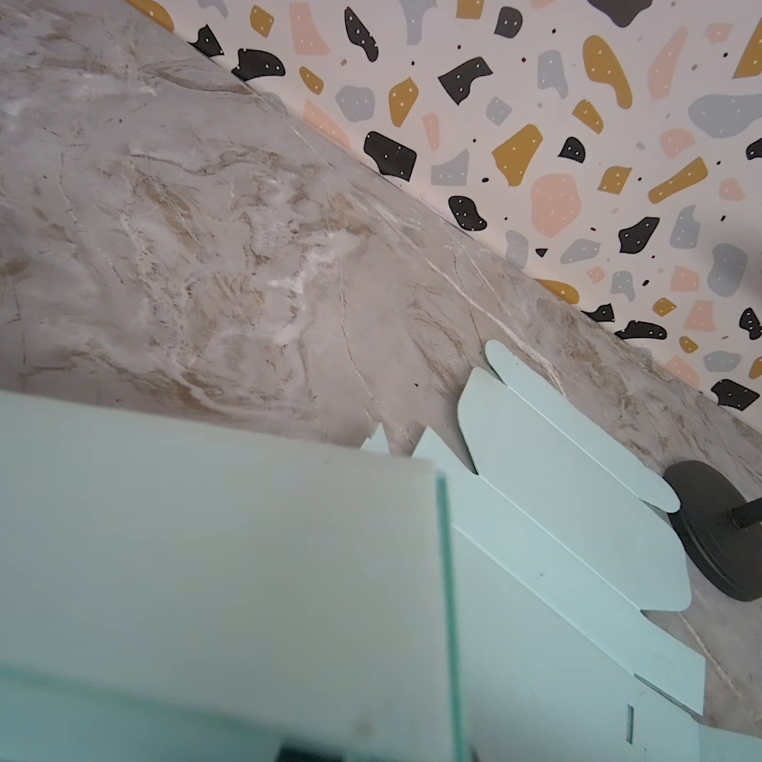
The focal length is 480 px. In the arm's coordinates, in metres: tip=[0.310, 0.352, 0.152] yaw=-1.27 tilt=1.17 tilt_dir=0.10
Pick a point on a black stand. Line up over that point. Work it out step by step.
Black stand: pixel (716, 521)
Going straight down, the gripper lands at: (226, 724)
Error right in the image ≈ 0.377 m
Error up in the image ≈ 0.142 m
Image right, in the arm's axes = (cos(yaw), sin(yaw)) = (cos(-1.27), sin(-1.27)) = (0.296, -0.955)
Image up, in the arm's axes = (-sin(yaw), cos(yaw)) = (0.955, 0.296)
Move = error right × image right + error up × image up = 0.377 × (0.296, -0.955) + 0.142 × (0.955, 0.296) = (0.247, -0.318) m
New position = tip + move = (0.310, 0.352) + (0.247, -0.318) = (0.557, 0.034) m
Length of the move = √(0.247² + (-0.318)²) = 0.403 m
Lined up before the move (within 0.02 m)? 0.403 ≥ 0.02, so no
